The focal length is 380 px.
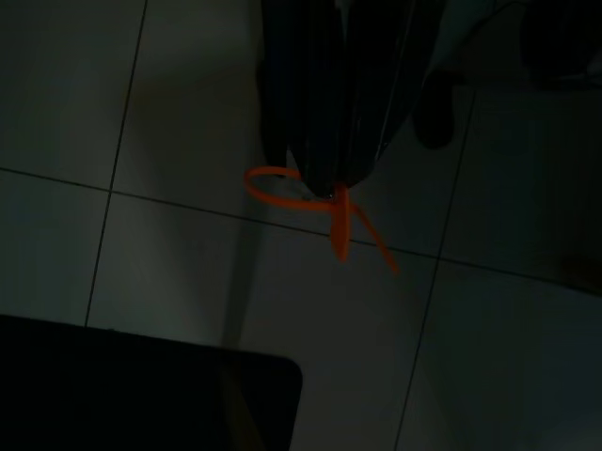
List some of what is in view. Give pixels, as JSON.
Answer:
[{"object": "dark mat", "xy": [141, 390]}]

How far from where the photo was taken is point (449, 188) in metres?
0.705

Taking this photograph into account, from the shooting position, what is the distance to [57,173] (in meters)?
0.642

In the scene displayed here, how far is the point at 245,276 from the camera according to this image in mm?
680

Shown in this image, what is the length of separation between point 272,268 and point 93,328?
33.3 centimetres

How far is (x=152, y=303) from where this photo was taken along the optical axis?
0.671 meters

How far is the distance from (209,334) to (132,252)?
198 mm

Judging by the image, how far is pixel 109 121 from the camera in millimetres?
640

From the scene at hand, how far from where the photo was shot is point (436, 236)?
71.1 cm

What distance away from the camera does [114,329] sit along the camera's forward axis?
26.46 inches

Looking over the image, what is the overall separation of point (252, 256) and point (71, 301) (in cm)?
32.4

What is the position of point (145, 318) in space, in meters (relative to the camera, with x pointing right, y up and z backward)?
(-0.276, -0.172, -0.672)

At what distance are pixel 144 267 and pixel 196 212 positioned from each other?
0.132 metres

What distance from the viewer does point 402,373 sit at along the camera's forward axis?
731 mm

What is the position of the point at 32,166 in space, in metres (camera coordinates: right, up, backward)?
(-0.453, 0.092, -0.639)
